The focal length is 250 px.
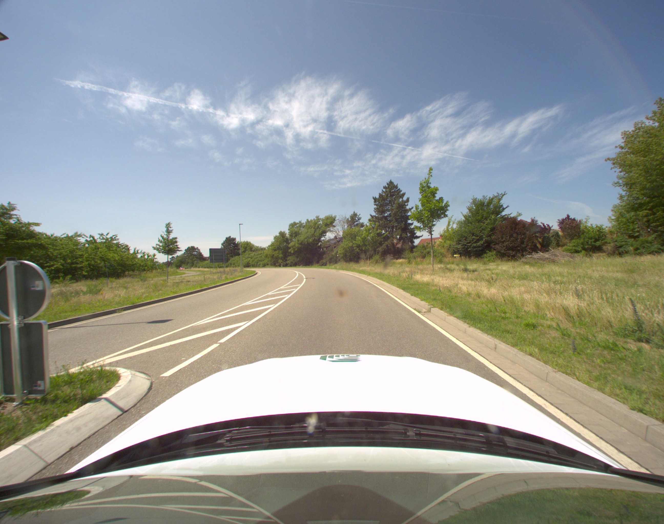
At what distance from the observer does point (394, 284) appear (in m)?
12.6

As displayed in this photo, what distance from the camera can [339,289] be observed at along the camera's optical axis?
1232 cm

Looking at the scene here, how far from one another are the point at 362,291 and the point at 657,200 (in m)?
25.9

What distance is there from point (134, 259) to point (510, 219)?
4921 centimetres

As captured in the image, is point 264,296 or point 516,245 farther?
point 516,245

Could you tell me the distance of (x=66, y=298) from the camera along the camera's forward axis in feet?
32.5

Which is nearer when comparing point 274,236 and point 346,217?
point 346,217

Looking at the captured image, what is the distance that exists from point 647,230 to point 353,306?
3136 cm

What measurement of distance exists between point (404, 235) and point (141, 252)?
44.6 meters

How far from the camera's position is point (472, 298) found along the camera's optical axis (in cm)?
779

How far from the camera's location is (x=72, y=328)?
6.74 m

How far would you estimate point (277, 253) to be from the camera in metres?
65.2

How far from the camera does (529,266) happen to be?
1612 centimetres

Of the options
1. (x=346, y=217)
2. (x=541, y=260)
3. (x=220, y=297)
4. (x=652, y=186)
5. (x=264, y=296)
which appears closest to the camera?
(x=264, y=296)

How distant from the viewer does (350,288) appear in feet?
40.6

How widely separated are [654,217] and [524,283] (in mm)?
21242

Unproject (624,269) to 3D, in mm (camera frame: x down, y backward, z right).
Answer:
(353, -10424, 12098)

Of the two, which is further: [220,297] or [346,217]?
[346,217]

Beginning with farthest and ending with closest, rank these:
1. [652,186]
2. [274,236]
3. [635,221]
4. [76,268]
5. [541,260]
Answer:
[274,236], [76,268], [635,221], [652,186], [541,260]

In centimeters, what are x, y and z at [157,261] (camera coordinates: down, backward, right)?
(10, -4157, -3004)

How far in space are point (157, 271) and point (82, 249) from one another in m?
10.6

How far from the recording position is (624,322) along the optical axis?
4.09 m

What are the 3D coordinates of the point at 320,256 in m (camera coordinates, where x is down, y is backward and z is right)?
(-0.92, -56.00, -3.61)
